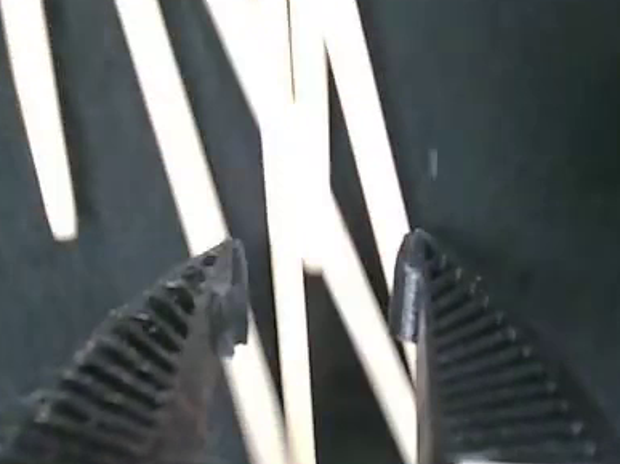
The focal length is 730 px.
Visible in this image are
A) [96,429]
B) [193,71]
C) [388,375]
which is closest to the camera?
[96,429]

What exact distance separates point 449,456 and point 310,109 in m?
0.063

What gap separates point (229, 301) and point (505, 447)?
0.049m

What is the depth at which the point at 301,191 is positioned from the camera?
0.431 feet

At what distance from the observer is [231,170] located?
0.422ft

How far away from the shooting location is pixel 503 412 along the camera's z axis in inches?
3.66

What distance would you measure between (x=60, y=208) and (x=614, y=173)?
0.101 m

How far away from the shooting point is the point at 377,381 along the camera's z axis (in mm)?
149

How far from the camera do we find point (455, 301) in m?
0.112

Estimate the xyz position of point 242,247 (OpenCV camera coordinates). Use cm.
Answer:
(-1.2, 0.3, 13.5)

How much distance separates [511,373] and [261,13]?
0.068 meters

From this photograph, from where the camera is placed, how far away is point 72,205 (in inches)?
5.09

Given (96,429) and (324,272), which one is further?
(324,272)

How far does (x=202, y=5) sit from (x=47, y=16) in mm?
25

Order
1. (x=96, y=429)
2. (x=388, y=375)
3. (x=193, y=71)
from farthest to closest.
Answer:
(x=388, y=375) > (x=193, y=71) > (x=96, y=429)

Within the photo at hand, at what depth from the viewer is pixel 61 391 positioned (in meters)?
0.095

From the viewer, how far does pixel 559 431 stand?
9.0cm

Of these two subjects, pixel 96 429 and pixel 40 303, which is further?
pixel 40 303

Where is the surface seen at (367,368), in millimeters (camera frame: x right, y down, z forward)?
(11, 27, 147)

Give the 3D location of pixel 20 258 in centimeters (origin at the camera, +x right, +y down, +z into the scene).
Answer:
(-5.3, 0.5, 13.3)

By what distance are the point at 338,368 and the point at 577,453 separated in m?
0.065

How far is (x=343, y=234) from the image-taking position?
135mm

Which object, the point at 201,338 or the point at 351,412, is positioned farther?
the point at 351,412
